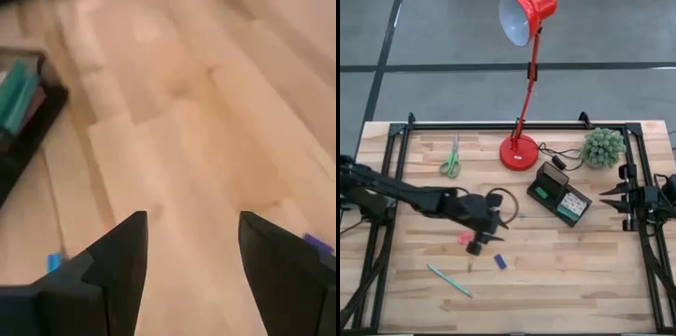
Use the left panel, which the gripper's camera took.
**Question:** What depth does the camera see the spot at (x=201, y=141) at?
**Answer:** approximately 10.6 inches

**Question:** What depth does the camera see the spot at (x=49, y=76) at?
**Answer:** approximately 11.3 inches

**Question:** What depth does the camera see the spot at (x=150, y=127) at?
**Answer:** approximately 11.2 inches

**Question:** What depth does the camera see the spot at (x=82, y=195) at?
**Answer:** approximately 10.1 inches

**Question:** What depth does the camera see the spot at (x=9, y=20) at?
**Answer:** approximately 16.1 inches

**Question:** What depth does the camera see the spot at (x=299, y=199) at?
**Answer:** approximately 9.1 inches

